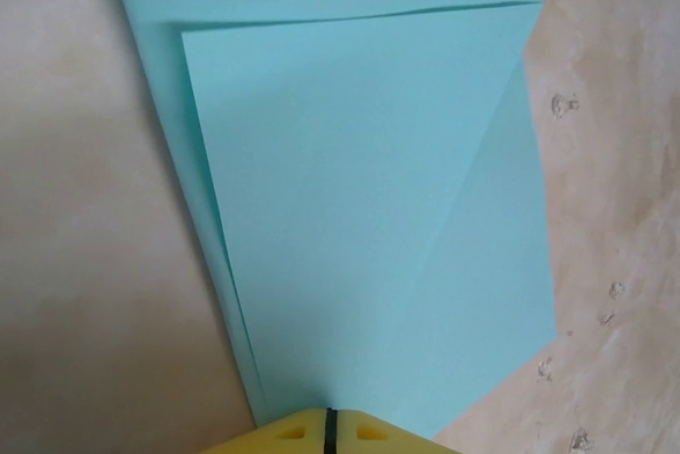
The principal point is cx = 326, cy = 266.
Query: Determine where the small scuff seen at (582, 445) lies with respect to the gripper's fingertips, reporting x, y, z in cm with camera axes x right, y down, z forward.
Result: [9.0, 2.9, 6.6]
